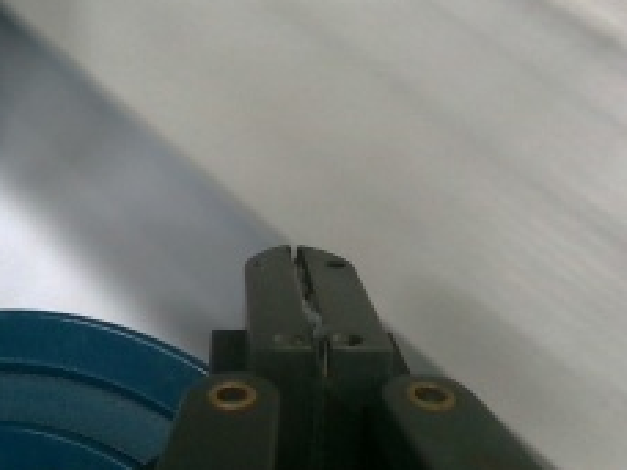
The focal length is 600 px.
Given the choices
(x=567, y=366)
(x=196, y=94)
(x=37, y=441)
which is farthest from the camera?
(x=196, y=94)

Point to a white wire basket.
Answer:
(488,144)

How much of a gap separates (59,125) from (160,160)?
39 millimetres

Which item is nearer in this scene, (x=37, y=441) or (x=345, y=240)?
(x=37, y=441)

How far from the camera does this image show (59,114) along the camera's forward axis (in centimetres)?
20.1

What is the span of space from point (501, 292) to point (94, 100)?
14.7cm

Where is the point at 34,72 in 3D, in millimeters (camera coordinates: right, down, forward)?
(-100, -58, 207)

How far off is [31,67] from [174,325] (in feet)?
0.367

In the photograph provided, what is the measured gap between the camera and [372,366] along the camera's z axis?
8.0cm

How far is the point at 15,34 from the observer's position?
8.39 inches

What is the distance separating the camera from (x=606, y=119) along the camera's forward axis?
0.199m

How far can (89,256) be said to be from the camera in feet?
0.591

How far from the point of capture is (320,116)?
0.626 ft

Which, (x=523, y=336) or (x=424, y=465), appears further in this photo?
(x=523, y=336)

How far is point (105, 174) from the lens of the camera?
193mm

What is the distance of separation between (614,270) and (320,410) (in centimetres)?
12.9

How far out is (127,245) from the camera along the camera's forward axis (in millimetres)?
183

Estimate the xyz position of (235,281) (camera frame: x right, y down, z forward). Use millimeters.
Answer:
(-24, 14, 181)
